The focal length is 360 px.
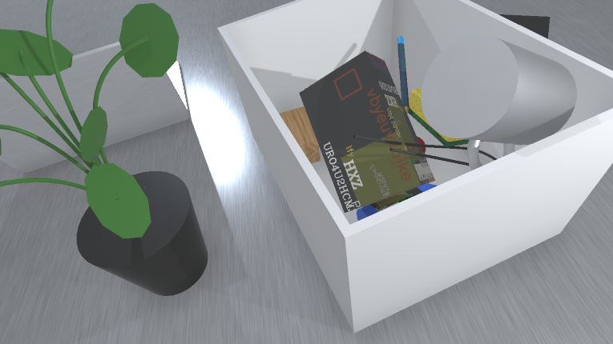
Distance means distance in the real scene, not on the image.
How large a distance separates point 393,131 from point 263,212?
0.847ft

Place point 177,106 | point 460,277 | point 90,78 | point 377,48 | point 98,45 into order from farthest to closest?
point 98,45 > point 177,106 > point 377,48 > point 90,78 > point 460,277

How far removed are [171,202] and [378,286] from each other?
261mm

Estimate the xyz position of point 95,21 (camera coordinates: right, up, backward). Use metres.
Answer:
(-0.705, 0.504, -1.182)

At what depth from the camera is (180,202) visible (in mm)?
435

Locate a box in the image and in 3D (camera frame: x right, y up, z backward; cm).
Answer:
[369, 114], at (7.1, 6.5, -41.4)

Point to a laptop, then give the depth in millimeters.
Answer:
(118, 98), 634 millimeters

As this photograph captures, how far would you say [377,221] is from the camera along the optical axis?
0.276 metres

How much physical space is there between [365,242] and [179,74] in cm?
72.9

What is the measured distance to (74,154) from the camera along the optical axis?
0.718 meters

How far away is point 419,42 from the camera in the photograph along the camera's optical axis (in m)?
0.591

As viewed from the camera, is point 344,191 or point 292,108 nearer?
point 344,191

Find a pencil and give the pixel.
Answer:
[403, 73]

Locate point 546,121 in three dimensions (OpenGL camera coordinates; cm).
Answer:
(21.9, 4.6, -34.3)

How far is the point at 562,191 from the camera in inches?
15.18

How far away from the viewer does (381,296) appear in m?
0.384

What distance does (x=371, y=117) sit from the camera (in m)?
0.413

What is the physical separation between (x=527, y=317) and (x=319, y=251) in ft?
0.811

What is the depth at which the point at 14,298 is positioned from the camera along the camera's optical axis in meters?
0.522

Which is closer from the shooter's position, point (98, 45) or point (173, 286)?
point (173, 286)
